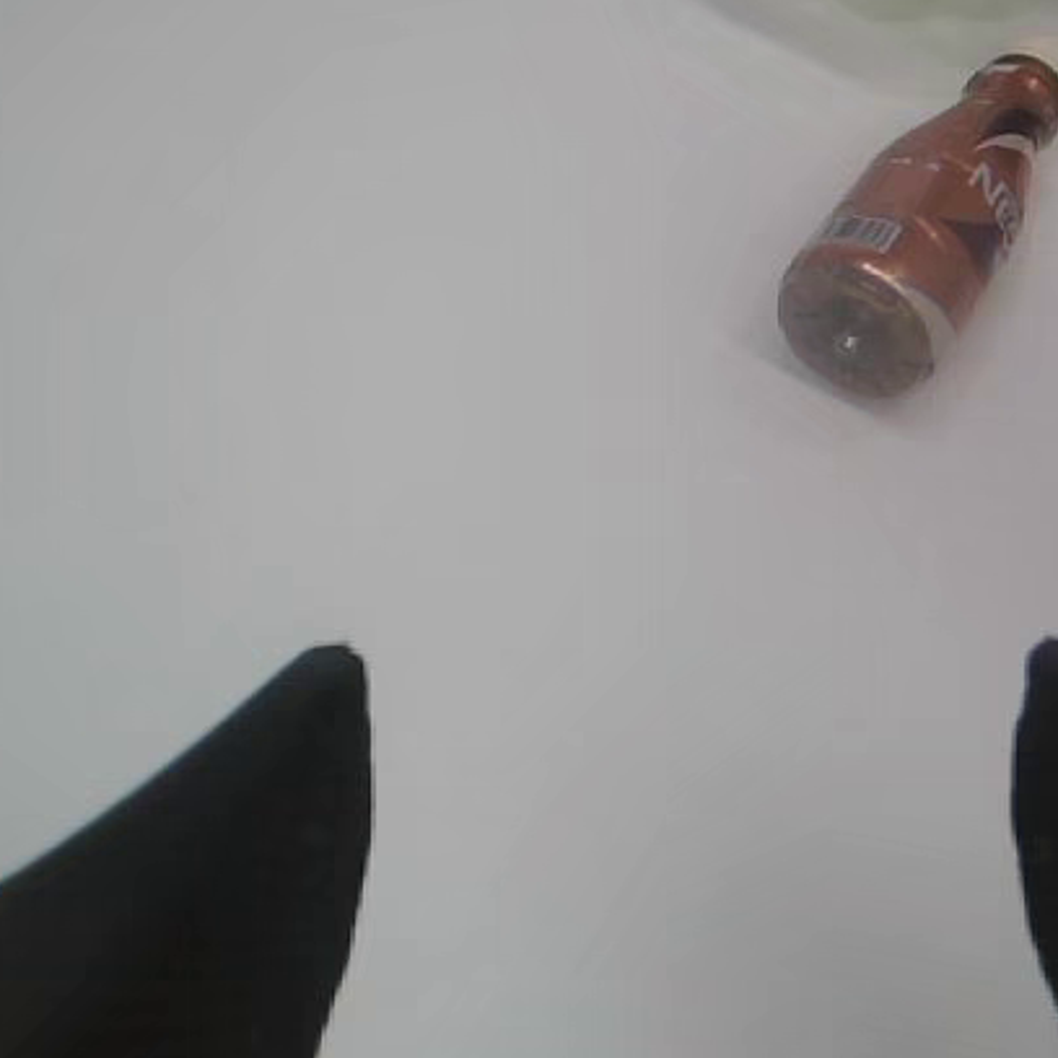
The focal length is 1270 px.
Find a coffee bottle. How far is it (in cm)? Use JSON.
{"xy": [927, 247], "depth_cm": 39.1}
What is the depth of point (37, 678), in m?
0.35
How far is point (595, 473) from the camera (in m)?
0.40
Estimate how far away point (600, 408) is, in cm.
41.8
